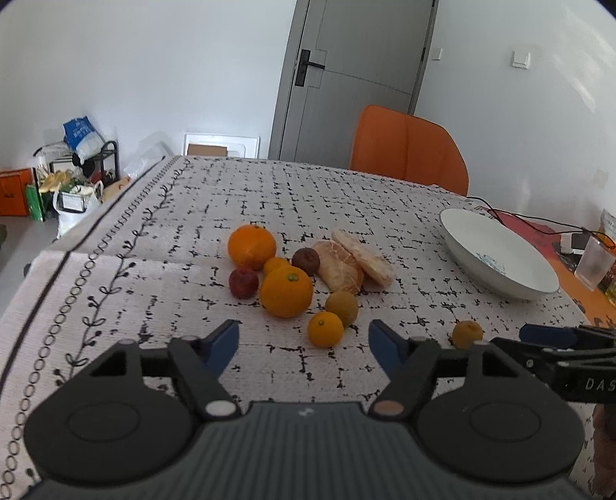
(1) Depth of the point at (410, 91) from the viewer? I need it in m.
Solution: about 1.578 m
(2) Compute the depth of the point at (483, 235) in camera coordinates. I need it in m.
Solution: about 0.397 m
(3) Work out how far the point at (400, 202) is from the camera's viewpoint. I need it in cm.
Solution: about 47.3 cm
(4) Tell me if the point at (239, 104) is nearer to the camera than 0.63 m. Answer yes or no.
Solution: no
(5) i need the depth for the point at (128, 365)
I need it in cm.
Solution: about 7.1 cm
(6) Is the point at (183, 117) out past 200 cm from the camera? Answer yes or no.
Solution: no
